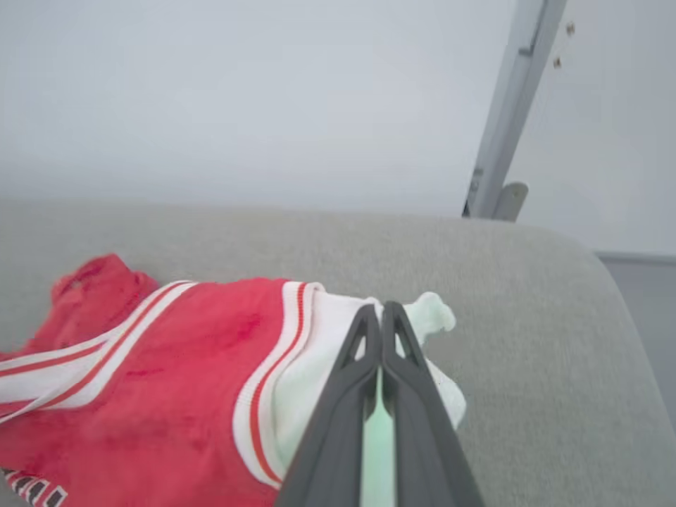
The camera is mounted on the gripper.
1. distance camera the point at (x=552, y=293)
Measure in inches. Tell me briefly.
Maybe 12.0 inches.
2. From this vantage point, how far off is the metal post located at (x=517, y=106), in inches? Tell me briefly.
Roughly 16.8 inches from the viewpoint.
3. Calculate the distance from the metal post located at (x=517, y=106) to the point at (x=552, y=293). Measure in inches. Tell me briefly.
It's about 10.3 inches.
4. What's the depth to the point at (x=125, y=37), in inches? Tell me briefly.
Around 15.1 inches.
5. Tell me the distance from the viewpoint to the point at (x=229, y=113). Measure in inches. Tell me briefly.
17.9 inches, roughly.
